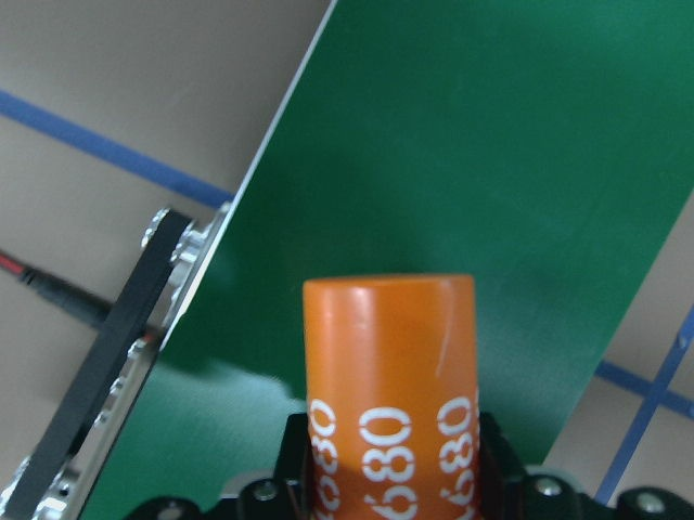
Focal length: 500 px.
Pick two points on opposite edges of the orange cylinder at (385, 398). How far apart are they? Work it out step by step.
Physical span ≈ 4.4 cm
Endpoints: (307, 401), (477, 396)
Apparent span = √((477 − 307)² + (401 − 396)²) = 170 px
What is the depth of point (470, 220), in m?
0.180
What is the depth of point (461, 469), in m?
0.124
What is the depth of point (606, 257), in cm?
18.6
